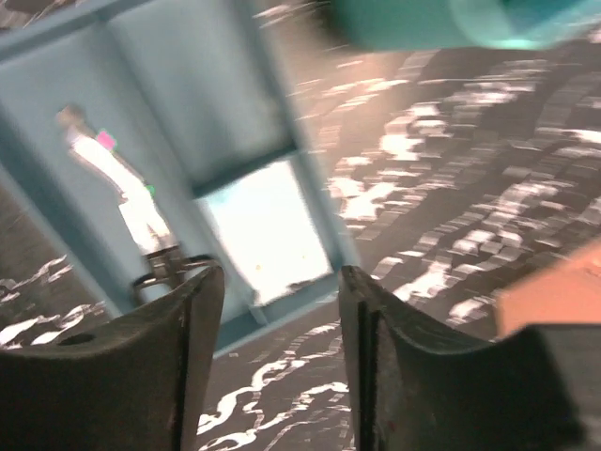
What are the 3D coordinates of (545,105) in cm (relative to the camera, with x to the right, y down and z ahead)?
(19.3, -9.8, 28.9)

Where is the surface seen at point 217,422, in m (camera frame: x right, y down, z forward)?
(-0.073, 0.169, 0.321)

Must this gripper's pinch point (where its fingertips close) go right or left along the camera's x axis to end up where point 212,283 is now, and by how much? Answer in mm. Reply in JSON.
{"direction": "left", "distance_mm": 27}

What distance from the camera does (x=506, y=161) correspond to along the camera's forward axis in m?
0.300

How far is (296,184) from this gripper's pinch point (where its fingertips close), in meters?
0.115

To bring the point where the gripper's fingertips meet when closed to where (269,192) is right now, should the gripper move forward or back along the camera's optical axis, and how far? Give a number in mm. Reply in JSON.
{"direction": "forward", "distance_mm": 99}

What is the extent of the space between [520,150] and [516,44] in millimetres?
201

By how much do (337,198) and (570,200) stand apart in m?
0.230

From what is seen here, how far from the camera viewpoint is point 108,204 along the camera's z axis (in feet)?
0.748

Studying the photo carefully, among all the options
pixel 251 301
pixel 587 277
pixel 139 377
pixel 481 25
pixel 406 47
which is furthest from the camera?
pixel 587 277

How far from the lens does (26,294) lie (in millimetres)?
236

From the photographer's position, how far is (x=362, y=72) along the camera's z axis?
241 mm

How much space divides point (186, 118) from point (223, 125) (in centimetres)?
2.3

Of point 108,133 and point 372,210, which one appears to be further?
point 372,210

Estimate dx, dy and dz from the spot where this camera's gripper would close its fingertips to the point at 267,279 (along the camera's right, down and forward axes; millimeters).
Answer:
(-17, 20, 124)

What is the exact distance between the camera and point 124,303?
0.252 metres

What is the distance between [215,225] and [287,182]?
5.6 cm

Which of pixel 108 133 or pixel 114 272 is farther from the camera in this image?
pixel 114 272

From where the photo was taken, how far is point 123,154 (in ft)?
0.723

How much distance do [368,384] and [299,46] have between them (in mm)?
200

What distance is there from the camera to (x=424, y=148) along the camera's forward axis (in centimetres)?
27.5

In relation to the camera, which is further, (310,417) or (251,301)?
(310,417)

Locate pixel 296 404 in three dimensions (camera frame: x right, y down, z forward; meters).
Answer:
(-0.005, 0.162, 0.339)

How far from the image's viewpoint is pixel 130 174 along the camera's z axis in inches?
8.85

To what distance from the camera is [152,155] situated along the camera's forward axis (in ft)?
0.739

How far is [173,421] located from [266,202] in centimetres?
16.7

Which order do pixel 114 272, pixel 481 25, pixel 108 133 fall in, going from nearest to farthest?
pixel 481 25 < pixel 108 133 < pixel 114 272
